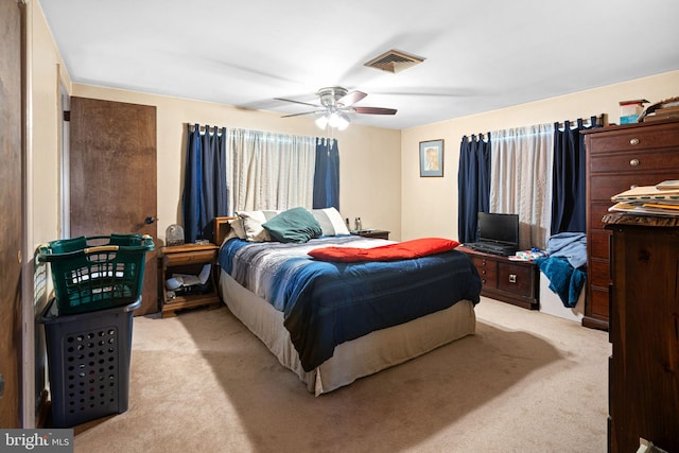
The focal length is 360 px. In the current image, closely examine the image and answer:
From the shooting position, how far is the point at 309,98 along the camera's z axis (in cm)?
407

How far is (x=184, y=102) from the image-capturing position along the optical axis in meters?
4.13

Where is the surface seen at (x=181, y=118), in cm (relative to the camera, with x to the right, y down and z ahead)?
(-182, -125, 413)

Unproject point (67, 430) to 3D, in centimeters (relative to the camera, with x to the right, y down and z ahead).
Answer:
(-136, 102, 179)

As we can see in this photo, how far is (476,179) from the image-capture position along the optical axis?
16.1 feet

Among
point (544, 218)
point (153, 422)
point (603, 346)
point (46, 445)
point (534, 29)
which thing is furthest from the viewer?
point (544, 218)

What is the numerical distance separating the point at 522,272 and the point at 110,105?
4.63 m

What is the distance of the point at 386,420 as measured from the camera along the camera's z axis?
2.01 m

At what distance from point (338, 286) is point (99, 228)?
104 inches

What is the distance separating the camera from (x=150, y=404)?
85.7 inches

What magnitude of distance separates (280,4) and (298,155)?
283 cm

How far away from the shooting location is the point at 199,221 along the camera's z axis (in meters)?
4.21

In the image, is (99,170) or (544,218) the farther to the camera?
(544,218)

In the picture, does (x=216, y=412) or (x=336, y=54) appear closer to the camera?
(x=216, y=412)

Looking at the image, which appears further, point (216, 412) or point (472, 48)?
point (472, 48)

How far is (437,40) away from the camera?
102 inches

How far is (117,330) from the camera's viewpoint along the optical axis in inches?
80.4

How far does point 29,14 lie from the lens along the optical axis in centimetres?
180

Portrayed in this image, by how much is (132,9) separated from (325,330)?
2299mm

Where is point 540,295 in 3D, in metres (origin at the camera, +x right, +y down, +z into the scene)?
(2.18, 0.75, 3.87)

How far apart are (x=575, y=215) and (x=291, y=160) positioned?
3.49m

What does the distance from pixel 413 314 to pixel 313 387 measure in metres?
0.90

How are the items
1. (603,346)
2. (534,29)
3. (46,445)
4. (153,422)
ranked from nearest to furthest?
(46,445) < (153,422) < (534,29) < (603,346)
